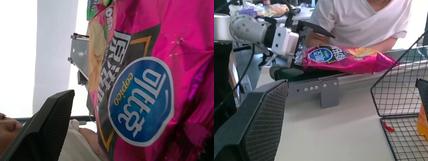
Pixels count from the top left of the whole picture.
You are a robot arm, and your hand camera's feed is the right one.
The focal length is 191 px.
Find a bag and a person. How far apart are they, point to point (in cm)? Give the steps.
Bag: pixel (345, 57), depth ≈ 40.8 cm
Person: pixel (371, 2), depth ≈ 79.2 cm
Difference across the image ≈ 29.3 cm
Depth difference = 79.2 - 40.8 = 38.4 cm
Straight-line distance = √(difference across the image² + depth difference²) = √(29.3² + 38.4²) = 48.3 cm
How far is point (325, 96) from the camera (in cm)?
41.0
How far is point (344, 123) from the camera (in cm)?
37.6
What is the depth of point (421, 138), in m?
0.336
